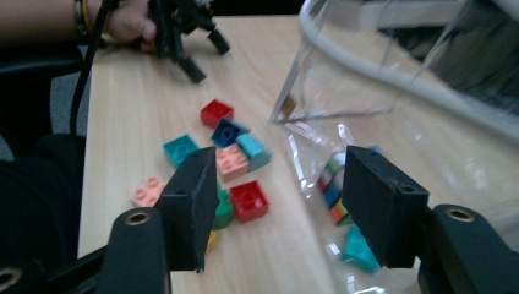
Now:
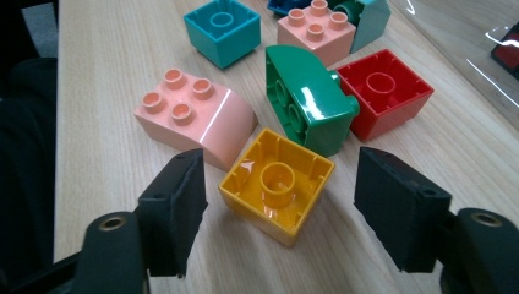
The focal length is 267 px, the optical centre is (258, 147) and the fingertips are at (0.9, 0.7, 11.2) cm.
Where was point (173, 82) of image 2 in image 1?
[152, 184]
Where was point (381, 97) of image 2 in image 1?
[246, 204]
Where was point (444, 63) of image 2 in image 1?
[293, 184]
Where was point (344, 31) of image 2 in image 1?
[242, 164]
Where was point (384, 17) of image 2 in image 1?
[267, 157]
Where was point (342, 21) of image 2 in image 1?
[241, 160]
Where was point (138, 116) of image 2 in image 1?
[132, 200]
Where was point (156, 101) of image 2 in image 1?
[141, 193]
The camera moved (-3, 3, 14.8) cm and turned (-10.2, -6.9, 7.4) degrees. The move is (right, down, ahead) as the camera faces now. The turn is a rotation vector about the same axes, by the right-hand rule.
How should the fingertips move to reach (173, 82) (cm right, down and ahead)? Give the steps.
Same point in image 1: (152, 184)
Lens distortion: small
Corrected for the turn = (152, 184) rotated by (10.2, 6.9, -7.4) degrees = (191, 146)
Disparity in y = 146 − 82 = 64 px
Pixels from centre = 146 − 147 = -1 px
Depth = (focal length × move down − pixels from centre × move ahead) ÷ disparity = (267 × 3 − (-1) × 14.8) ÷ 64 = (801 − (-14.8)) ÷ 64 = 815.8 ÷ 64 = 12.7 cm
Right of the camera = (x − centre x) × depth ÷ focal length = (173 − 258) × 12.7 ÷ 267 = -4.0 cm
Down from the camera = (y − centre y) × depth ÷ focal length = (82 − 147) × 12.7 ÷ 267 = -3.1 cm
From the fingertips = (right, down, depth) − fingertips = (-4.0, -3.1, 12.7) − (0.9, 0.7, 11.2) = (-4.9, -3.8, 1.5) cm
Between the fingers? no
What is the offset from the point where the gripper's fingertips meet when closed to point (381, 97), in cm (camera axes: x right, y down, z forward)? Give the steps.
Same point in image 1: (246, 204)
Lens distortion: small
Corrected for the turn = (246, 204) rotated by (10.2, 6.9, -7.4) degrees = (282, 155)
Disparity in x = 282 − 381 = -99 px
Pixels from centre = 282 − 258 = 24 px
Depth = (focal length × move right − pixels from centre × move ahead) ÷ disparity = (267 × (-3) − 24 × 14.8) ÷ (-99) = (-801 − 355.2) ÷ (-99) = -1156.2 ÷ (-99) = 11.7 cm
Right of the camera = (x − centre x) × depth ÷ focal length = (381 − 258) × 11.7 ÷ 267 = 5.4 cm
Down from the camera = (y − centre y) × depth ÷ focal length = (97 − 147) × 11.7 ÷ 267 = -2.2 cm
From the fingertips = (right, down, depth) − fingertips = (5.4, -2.2, 11.7) − (0.9, 0.7, 11.2) = (4.5, -2.9, 0.5) cm
Between the fingers? no
